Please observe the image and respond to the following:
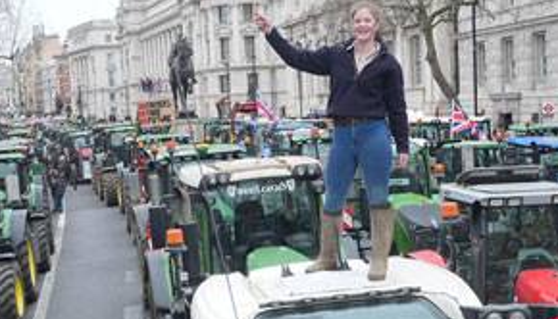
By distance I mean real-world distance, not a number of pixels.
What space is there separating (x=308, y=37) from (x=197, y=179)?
186 ft

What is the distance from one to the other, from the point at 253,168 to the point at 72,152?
34.5 metres

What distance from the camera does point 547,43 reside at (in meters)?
42.2

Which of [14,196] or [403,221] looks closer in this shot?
[403,221]

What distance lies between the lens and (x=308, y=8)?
6990 cm

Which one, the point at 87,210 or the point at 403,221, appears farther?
the point at 87,210

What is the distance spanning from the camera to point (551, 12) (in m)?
41.6

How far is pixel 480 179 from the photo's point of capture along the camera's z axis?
41.4 feet

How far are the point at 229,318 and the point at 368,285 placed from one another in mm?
703

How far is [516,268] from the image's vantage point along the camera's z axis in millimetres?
10180

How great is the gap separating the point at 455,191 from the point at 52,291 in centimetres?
974

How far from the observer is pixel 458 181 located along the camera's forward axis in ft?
40.5

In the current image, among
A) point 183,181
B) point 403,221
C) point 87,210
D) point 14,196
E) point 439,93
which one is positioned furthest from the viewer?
point 439,93

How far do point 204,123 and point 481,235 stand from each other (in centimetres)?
3358

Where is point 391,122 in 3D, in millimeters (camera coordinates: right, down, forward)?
(687, -226, 6036)

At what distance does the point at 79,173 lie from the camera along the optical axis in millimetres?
42300

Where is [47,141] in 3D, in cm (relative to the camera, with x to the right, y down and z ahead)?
(-1277, -100, 5302)

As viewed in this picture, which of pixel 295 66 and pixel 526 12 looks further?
pixel 526 12

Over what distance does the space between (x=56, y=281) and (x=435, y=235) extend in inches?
331

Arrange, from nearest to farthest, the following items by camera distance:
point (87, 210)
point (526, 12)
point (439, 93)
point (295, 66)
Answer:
point (295, 66) → point (87, 210) → point (526, 12) → point (439, 93)

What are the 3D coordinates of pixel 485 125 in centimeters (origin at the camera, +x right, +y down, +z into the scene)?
(612, -97, 2935)

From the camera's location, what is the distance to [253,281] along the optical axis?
497cm

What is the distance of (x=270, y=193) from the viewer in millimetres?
10603
